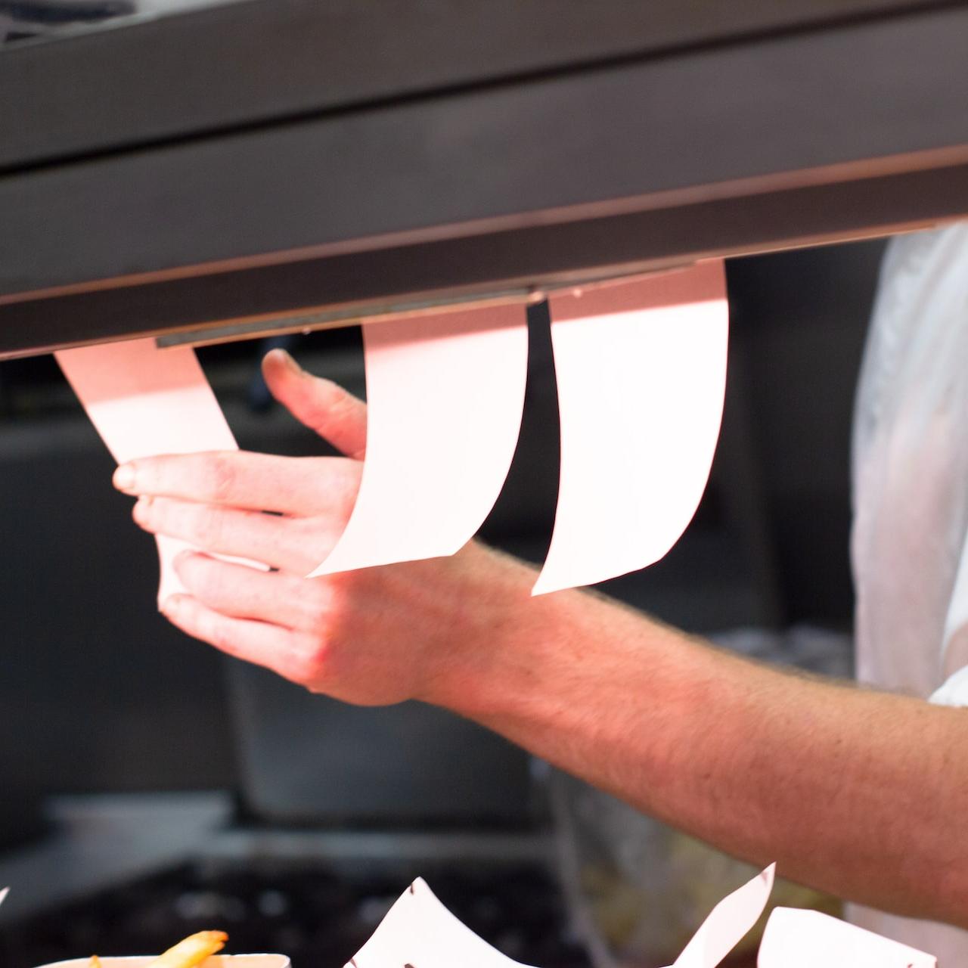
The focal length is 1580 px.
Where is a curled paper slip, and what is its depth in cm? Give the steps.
Position in the image: (634, 417)
Opposite edges: (594, 583), (669, 272)
Apparent size = √((669 − 594)² + (583 − 272)²) = 320 px
Actual size ≈ 13.8 cm
Distance from the camera = focal length × actual size ÷ apparent size = 1580 × 13.8 ÷ 320 = 68.1 cm
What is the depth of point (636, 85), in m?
0.603
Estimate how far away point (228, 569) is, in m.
0.831
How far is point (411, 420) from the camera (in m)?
0.691
